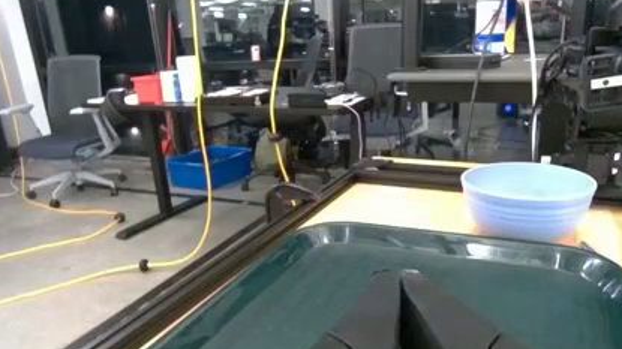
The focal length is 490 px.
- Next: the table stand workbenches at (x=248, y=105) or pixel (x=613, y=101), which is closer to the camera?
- Pixel (x=613, y=101)
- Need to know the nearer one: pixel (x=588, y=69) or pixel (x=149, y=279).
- Pixel (x=588, y=69)
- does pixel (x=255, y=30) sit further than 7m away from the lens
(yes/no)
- No
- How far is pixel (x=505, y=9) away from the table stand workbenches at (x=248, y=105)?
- About 1.50m
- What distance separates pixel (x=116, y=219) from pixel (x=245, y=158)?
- About 1.15m
